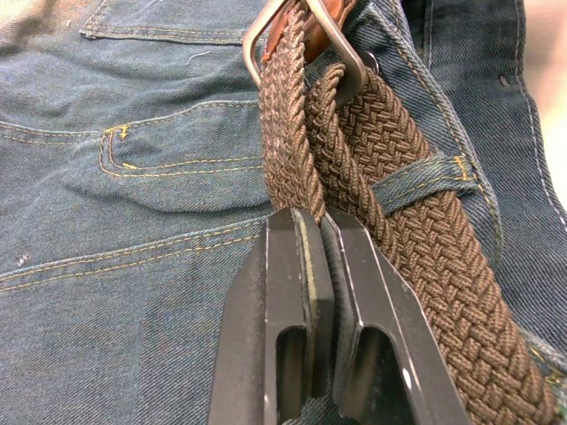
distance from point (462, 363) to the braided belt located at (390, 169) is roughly 5.6 cm
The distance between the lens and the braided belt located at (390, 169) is 10.7 cm.
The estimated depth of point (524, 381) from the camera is 6.9 cm.
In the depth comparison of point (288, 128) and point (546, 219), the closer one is point (288, 128).
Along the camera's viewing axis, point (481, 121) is 15.1 cm out.
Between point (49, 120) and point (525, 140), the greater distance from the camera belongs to point (49, 120).
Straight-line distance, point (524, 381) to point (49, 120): 27.4 cm.
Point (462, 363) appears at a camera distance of 7.5 cm.
